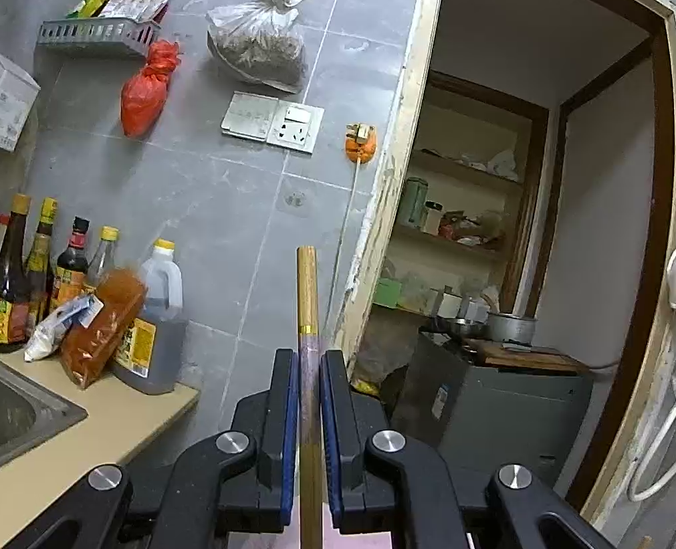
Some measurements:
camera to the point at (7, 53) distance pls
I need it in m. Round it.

The depth is 0.52 m.

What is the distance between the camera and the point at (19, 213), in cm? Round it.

The camera is 52 cm from the point at (19, 213).

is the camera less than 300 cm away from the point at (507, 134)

Yep

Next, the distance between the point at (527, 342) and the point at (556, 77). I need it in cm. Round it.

The distance is about 139 cm.

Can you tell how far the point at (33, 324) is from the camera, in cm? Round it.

Roughly 58 cm from the viewpoint.

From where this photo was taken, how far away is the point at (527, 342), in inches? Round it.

Approximately 54 in.

